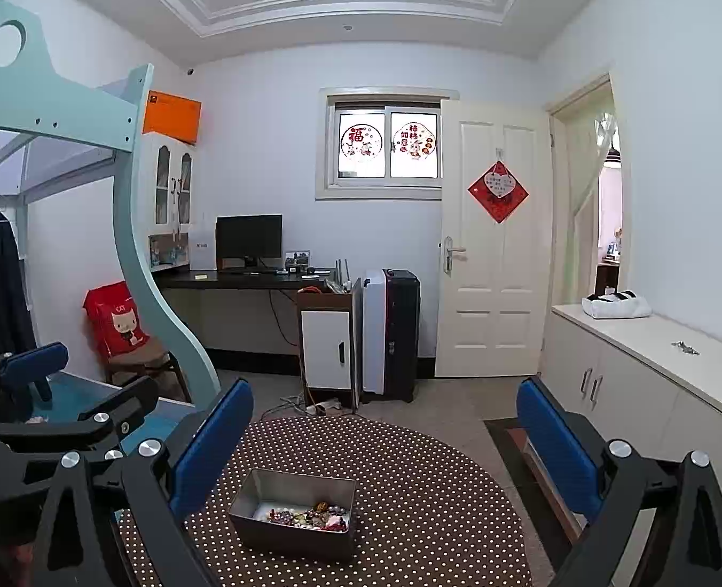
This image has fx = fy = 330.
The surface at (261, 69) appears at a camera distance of 2.09 m.
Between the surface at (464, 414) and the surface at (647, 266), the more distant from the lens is the surface at (464, 414).
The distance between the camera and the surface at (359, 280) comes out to 2.13 m.
